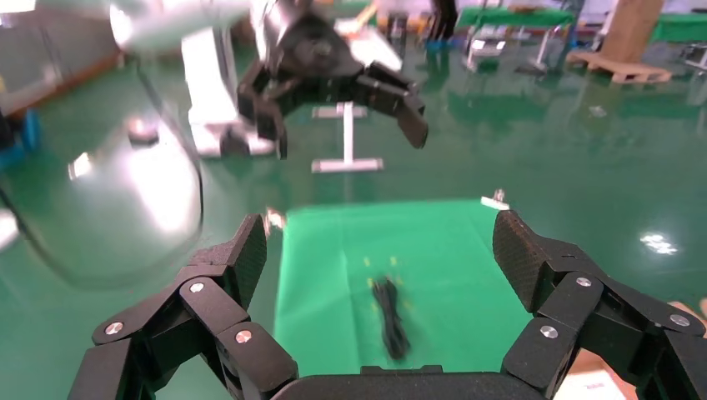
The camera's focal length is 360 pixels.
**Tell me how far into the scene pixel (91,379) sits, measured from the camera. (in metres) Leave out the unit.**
0.072

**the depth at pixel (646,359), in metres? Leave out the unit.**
0.089

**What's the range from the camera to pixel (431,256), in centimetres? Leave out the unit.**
73.9

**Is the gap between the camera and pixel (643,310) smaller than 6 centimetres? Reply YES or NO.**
NO

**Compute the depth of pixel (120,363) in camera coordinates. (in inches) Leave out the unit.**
2.9

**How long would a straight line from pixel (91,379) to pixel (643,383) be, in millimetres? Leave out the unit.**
127

